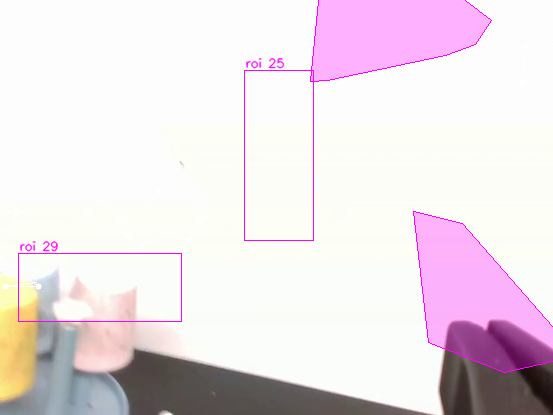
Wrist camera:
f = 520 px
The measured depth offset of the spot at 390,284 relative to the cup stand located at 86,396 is 0.149 metres.
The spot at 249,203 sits 0.684 metres from the camera.
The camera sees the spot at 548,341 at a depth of 0.676 metres.
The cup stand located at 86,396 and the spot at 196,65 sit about 0.409 metres from each other.
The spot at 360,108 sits 0.654 metres from the camera.
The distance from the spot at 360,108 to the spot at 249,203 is 0.186 metres.
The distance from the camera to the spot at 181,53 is 0.669 metres.
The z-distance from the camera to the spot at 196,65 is 0.669 metres.
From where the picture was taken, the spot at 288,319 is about 0.699 metres away.
